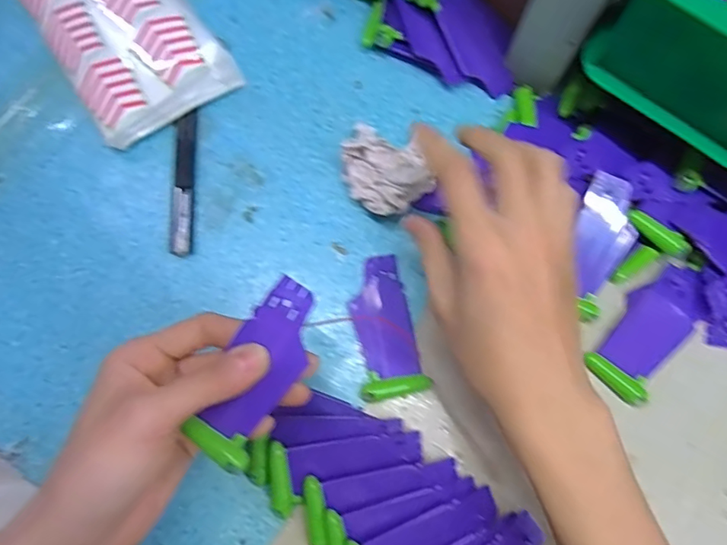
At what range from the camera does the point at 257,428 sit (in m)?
0.246

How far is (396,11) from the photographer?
1.200 ft

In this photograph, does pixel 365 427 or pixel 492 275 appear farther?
pixel 365 427

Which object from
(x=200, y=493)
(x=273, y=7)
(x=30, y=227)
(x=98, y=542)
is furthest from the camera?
(x=273, y=7)

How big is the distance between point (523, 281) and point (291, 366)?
0.115 meters

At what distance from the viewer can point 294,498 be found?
29.8 centimetres

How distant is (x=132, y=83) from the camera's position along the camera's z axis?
0.348 meters

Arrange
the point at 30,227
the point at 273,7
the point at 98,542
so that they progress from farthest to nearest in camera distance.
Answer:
the point at 273,7
the point at 30,227
the point at 98,542

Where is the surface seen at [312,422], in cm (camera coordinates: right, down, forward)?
(-3.0, 8.9, 30.5)

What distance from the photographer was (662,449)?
31.8 cm

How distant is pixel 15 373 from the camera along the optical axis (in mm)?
323

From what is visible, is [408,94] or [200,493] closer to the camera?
[200,493]

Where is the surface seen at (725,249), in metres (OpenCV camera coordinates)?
(0.228, -0.015, 0.323)

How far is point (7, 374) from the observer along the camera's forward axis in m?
0.323

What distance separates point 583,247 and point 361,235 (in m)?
0.145

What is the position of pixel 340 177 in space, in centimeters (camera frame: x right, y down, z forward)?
(-1.6, -6.6, 36.0)

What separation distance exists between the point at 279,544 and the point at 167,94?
29.6 cm

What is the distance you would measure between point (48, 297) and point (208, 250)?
0.107m

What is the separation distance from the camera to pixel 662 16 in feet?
0.855

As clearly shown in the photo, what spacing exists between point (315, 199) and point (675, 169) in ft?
0.778

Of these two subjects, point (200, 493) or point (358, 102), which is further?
point (358, 102)

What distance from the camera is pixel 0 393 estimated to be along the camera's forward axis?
1.051ft

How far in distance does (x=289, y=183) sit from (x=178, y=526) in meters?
0.227
